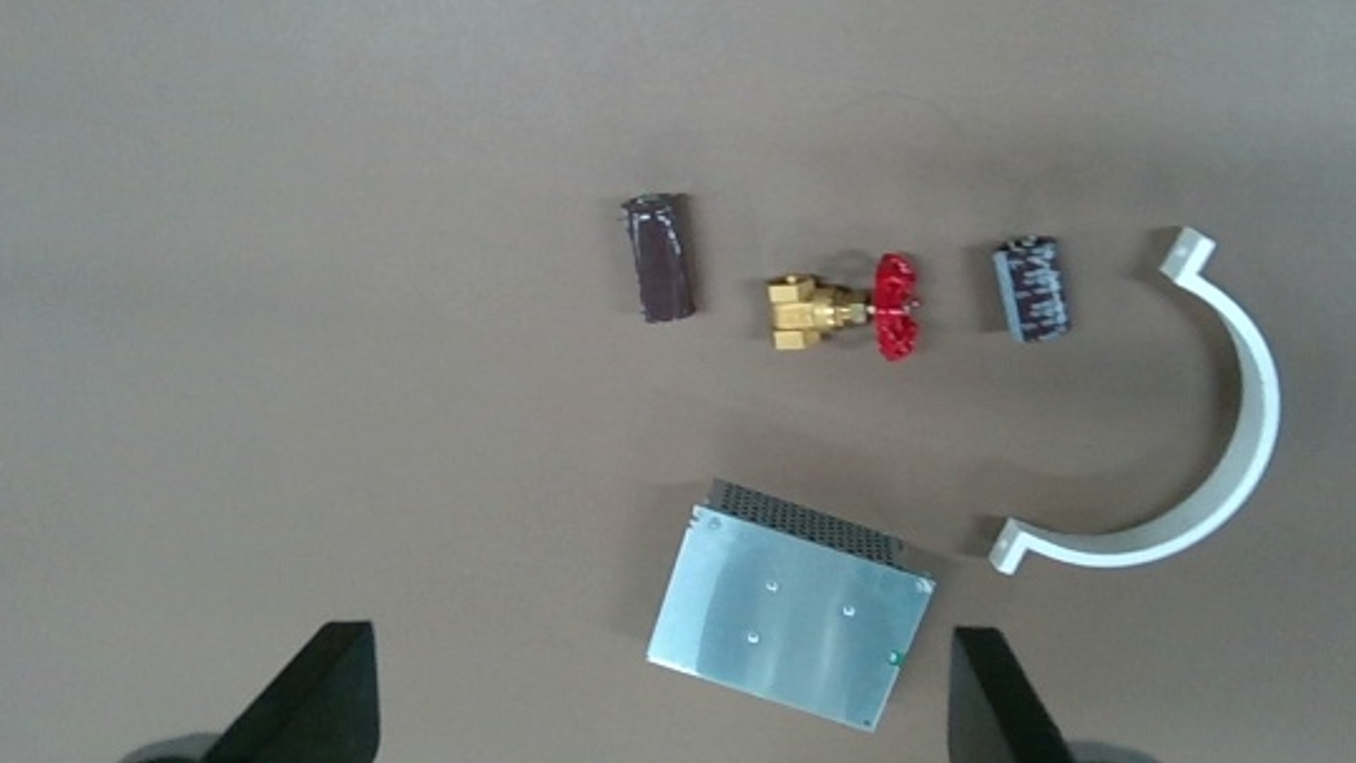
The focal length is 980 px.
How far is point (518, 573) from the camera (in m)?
0.562
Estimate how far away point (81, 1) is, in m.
0.504
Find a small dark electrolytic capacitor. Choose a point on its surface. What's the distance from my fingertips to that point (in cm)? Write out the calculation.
Where the fingertips would meet: pixel (662, 679), depth ≈ 16.4 cm
Small dark electrolytic capacitor: pixel (1030, 284), depth ≈ 46.7 cm
Forward = object depth - fingertip depth = 46.7 - 16.4 = 30.3 cm
Right of the fingertips ≈ 15.8 cm
Down from the fingertips ≈ -7.5 cm
Distance = sqrt(forward^2 + right^2 + down^2) = sqrt(30.3^2 + 15.8^2 + (-7.5)^2) = 35.0 cm
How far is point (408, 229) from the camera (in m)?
0.518
